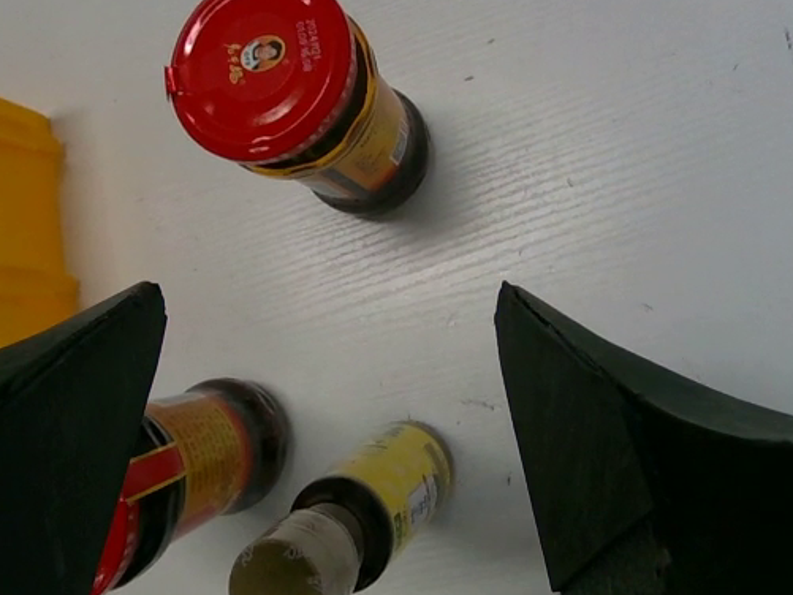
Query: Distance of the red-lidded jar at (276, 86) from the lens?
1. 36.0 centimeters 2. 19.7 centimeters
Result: 2. 19.7 centimeters
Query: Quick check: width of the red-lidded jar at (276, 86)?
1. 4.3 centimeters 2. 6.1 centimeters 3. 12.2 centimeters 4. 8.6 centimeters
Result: 2. 6.1 centimeters
